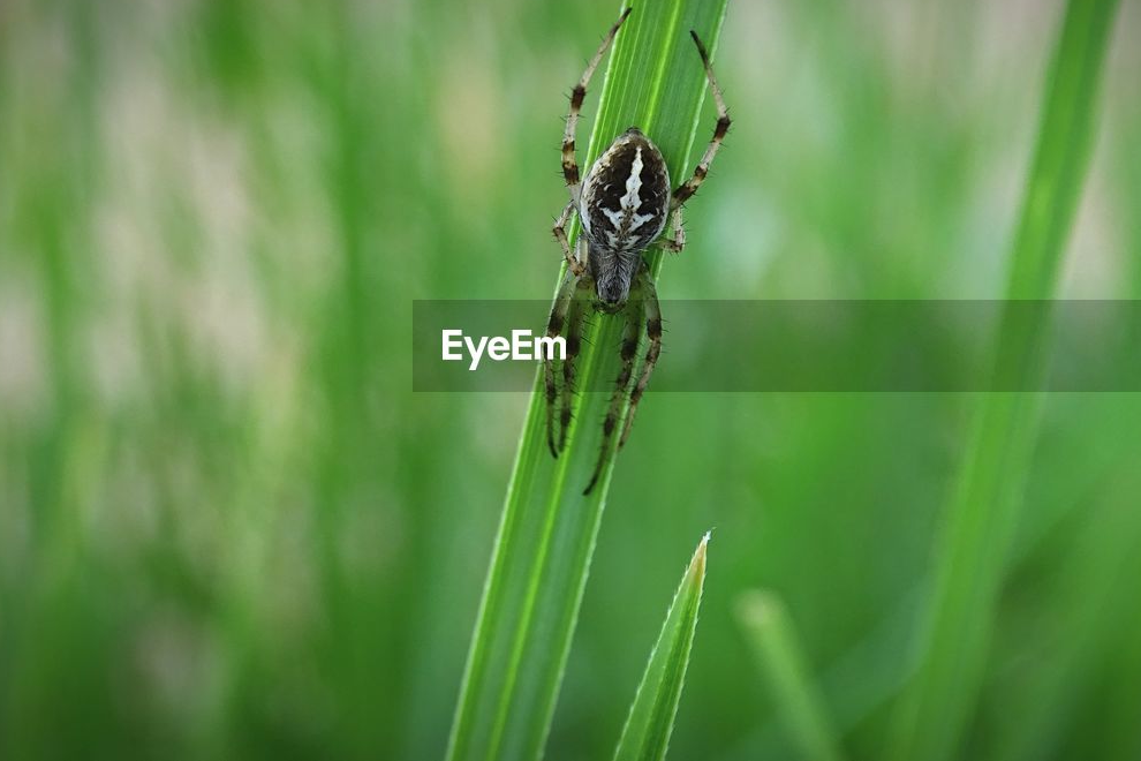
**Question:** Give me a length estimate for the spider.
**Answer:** 0.026 m

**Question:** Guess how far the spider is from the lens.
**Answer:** 0.063 m

